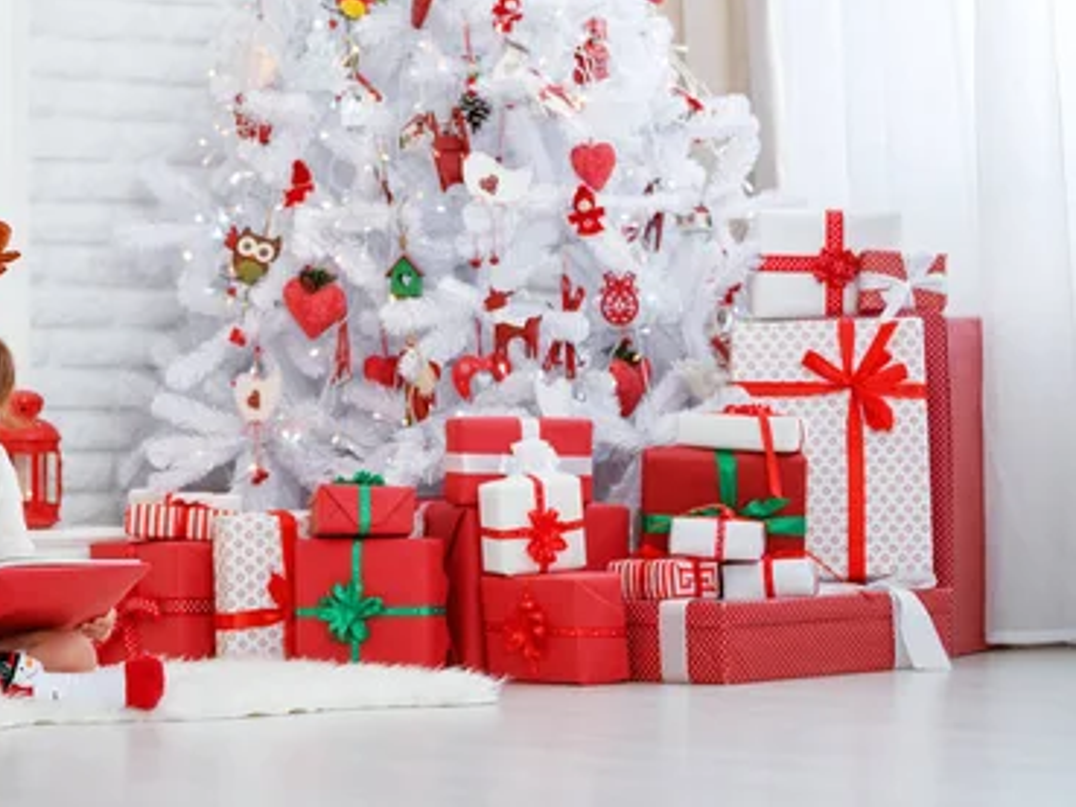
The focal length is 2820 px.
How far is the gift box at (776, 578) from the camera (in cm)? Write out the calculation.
Edge pixels: (721, 583), (819, 575)
True size ~ 16.6 cm
Size in pixels = sqrt((819 - 721)**2 + (583 - 575)**2) = 98 px
Depth = focal length * true size / size in pixels = 2820 * 16.6 / 98 = 477.7 cm
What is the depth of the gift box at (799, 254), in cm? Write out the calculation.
Edge pixels: (756, 248), (899, 248)
True size ~ 26.3 cm
Size in pixels = 899 - 756 = 143 px
Depth = focal length * true size / size in pixels = 2820 * 26.3 / 143 = 518.6 cm
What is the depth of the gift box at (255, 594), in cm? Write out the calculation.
Edge pixels: (255, 511), (255, 659)
True size ~ 25.9 cm
Size in pixels = 659 - 511 = 148 px
Depth = focal length * true size / size in pixels = 2820 * 25.9 / 148 = 493.5 cm
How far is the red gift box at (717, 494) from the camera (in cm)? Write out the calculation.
Edge pixels: (639, 500), (807, 503)
True size ~ 29.2 cm
Size in pixels = sqrt((807 - 639)**2 + (503 - 500)**2) = 168 px
Depth = focal length * true size / size in pixels = 2820 * 29.2 / 168 = 490.1 cm
